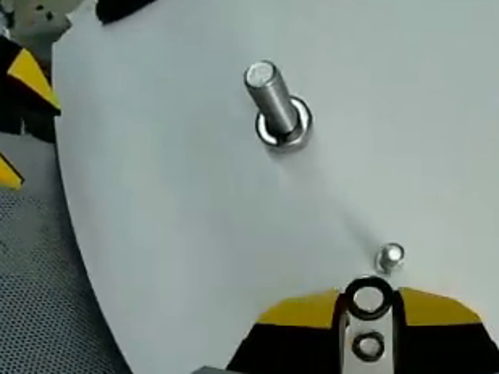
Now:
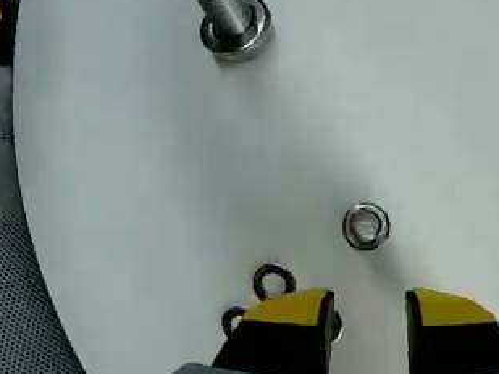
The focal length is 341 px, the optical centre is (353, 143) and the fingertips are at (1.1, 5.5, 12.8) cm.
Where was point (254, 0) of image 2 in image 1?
[297, 102]
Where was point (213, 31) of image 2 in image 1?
[266, 126]
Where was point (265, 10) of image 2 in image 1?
[306, 109]
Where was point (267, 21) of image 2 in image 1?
[309, 119]
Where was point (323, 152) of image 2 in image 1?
[358, 217]
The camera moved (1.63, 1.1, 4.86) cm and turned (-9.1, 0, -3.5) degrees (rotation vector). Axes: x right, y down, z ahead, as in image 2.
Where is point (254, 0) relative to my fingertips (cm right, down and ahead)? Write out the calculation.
Match in image 1: (297, 102)
Lens distortion: too large to triangulate
Depth ≈ 15.2 cm
Right of the camera ≈ -4.9 cm
Down from the camera ≈ -7.0 cm
Offset = (right, down, depth) - fingertips = (-4.9, -7.0, 15.2) - (1.1, 5.5, 12.8) = (-6.0, -12.5, 2.4) cm
Between the fingers? no
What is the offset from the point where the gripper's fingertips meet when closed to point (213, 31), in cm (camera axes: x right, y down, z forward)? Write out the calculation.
Match in image 1: (266, 126)
Lens distortion: too large to triangulate
Depth ≈ 15.3 cm
Right of the camera ≈ -7.0 cm
Down from the camera ≈ -5.6 cm
Offset = (right, down, depth) - fingertips = (-7.0, -5.6, 15.3) - (1.1, 5.5, 12.8) = (-8.1, -11.1, 2.5) cm
Between the fingers? no
